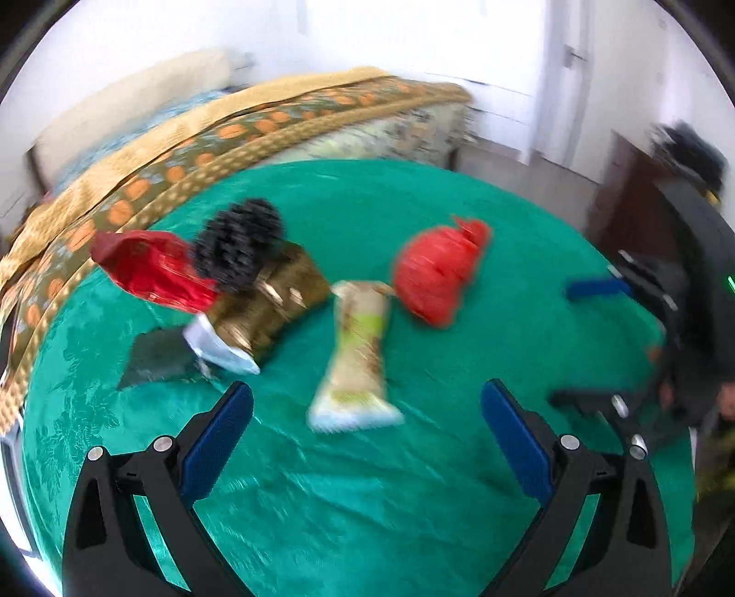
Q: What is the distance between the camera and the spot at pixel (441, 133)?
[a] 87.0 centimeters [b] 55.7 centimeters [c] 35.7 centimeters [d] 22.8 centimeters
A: a
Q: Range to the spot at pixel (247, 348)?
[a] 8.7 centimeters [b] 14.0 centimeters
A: b
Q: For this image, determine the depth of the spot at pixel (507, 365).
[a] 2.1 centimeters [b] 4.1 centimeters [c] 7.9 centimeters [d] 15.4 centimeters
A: d
